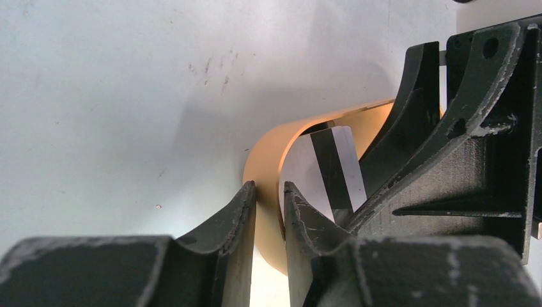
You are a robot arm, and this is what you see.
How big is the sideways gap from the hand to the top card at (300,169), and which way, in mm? The left/right displacement of the top card at (300,169) relative to the tool tip is 19mm right.
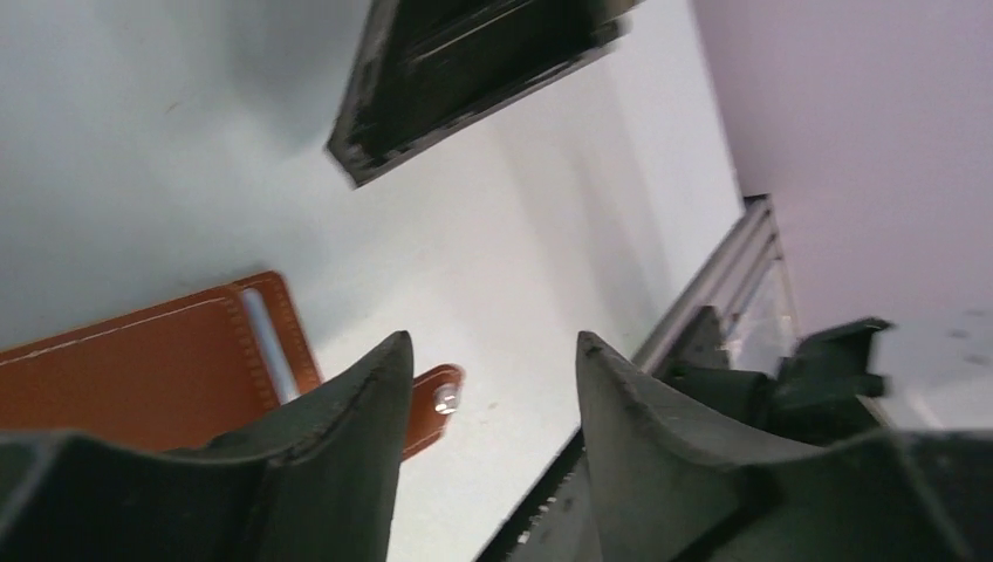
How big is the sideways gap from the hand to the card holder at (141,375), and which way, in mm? The left/right displacement of the card holder at (141,375) relative to the tool tip is 107mm left.
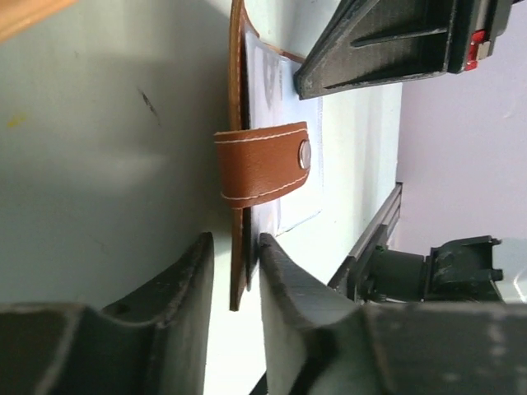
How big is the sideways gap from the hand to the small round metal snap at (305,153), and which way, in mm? The left/right displacement of the small round metal snap at (305,153) relative to the tool tip is 29mm right.
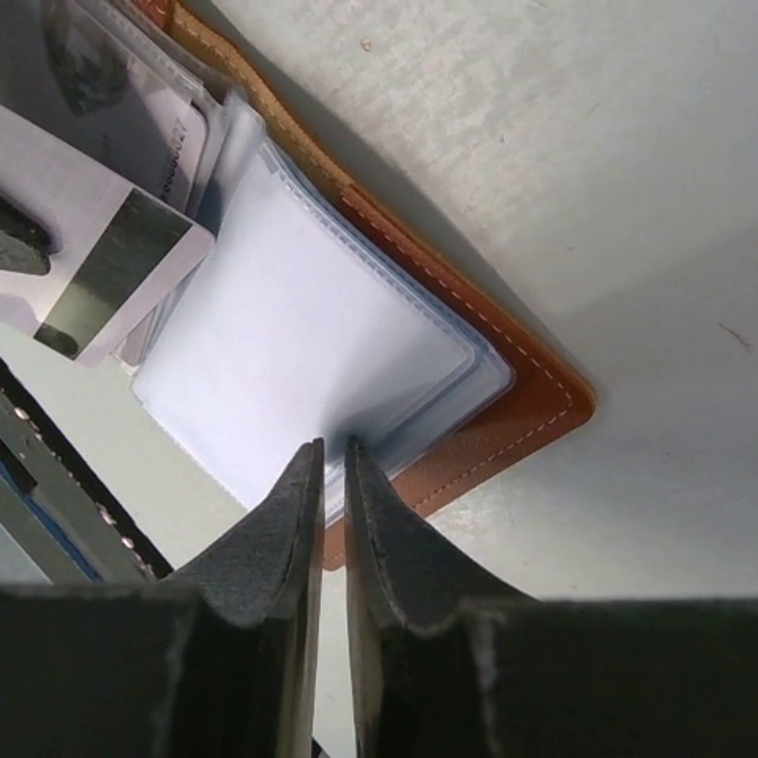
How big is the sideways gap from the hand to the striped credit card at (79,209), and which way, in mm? The left/right displacement of the striped credit card at (79,209) relative to the tool tip is 52mm left.
